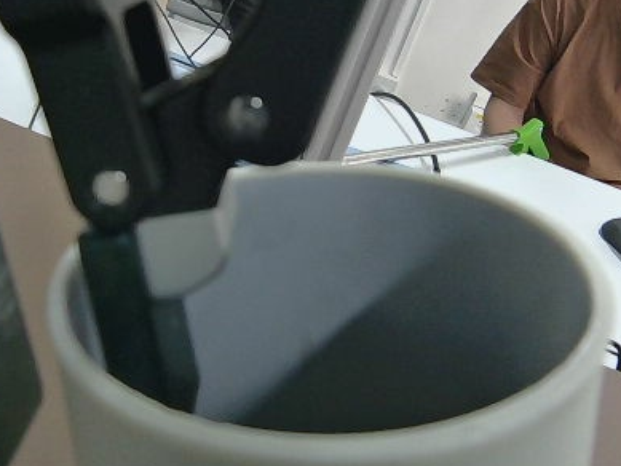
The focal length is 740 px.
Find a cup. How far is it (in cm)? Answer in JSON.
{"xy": [398, 327], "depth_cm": 14.9}
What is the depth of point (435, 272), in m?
0.143
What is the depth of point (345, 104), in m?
0.573
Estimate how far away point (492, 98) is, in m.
1.625
